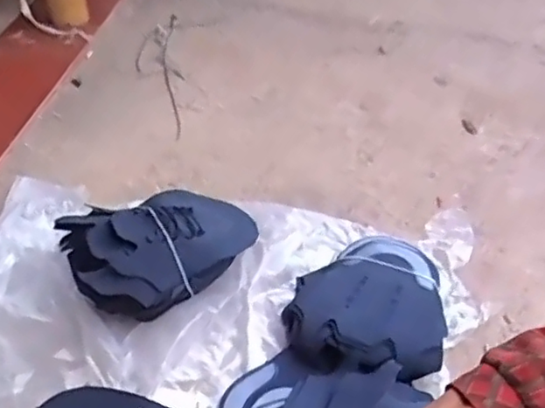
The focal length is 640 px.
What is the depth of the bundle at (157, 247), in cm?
96.1
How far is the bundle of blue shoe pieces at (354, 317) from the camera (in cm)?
98.0
